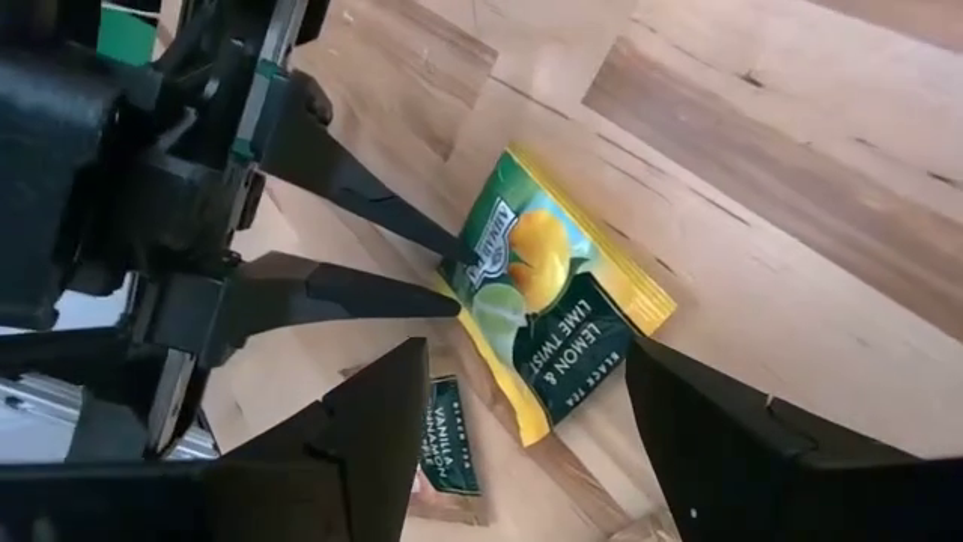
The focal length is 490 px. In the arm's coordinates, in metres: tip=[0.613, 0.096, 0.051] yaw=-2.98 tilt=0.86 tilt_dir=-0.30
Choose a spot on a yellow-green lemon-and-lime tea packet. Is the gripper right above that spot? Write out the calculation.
Yellow-green lemon-and-lime tea packet: pixel (557, 315)
Spot straight below the gripper: (632, 334)
Offset right in the picture ≈ -0.024 m
Offset up in the picture ≈ 0.004 m
Picture right, in the arm's axes = (cos(yaw), sin(yaw)) = (cos(-2.98), sin(-2.98)) = (-0.987, -0.161)
Picture up, in the arm's axes = (-sin(yaw), cos(yaw)) = (0.161, -0.987)
Move = offset right * picture right + offset up * picture up = -0.024 * (-0.987, -0.161) + 0.004 * (0.161, -0.987) = (0.024, 0.000) m
New position = tip + move = (0.613, 0.096) + (0.024, 0.000) = (0.637, 0.096) m
Length of the move = sqrt(0.024^2 + 0.000^2) = 0.024 m
Lined up (within 0.02 m)? 0.024 >= 0.02, so no
